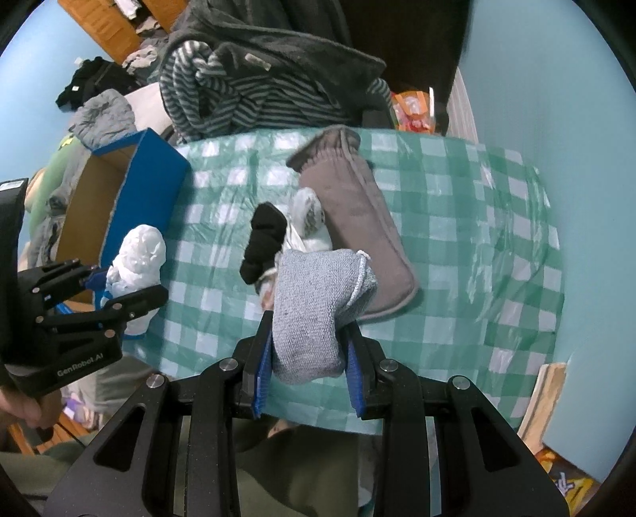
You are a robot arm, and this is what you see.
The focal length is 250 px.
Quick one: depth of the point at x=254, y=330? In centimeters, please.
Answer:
about 28.2 cm
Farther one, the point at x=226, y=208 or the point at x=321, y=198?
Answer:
the point at x=226, y=208
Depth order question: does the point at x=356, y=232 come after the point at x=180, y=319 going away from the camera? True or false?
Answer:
false
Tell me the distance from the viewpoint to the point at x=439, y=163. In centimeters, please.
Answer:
about 27.6 cm
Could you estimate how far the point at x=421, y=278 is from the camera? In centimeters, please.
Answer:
about 25.3 cm
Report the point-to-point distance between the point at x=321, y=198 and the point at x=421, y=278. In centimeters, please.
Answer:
about 14.1 cm
